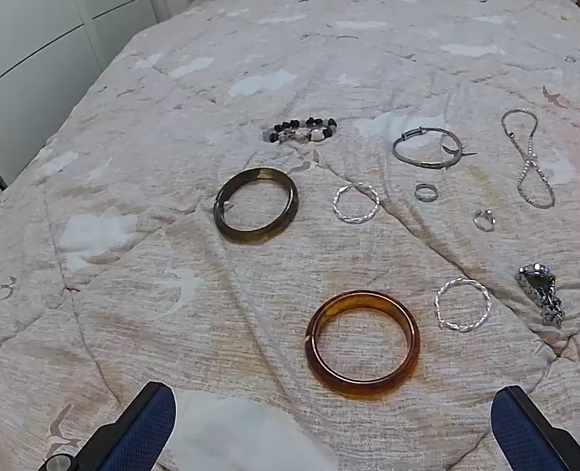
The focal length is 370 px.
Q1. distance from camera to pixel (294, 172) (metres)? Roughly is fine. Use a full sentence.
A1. The z-distance from the camera to pixel (294, 172) is 0.35 metres.

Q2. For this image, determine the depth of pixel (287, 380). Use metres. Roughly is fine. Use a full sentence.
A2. The distance between the lens and pixel (287, 380) is 0.22 metres.

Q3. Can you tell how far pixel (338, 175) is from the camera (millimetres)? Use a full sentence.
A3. The range from the camera to pixel (338, 175) is 337 millimetres.

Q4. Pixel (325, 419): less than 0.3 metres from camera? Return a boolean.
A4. true

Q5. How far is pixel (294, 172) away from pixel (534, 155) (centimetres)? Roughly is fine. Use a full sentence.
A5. Going straight from pixel (294, 172) to pixel (534, 155) covers 24 centimetres.

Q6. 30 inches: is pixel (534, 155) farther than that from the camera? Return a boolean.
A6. false

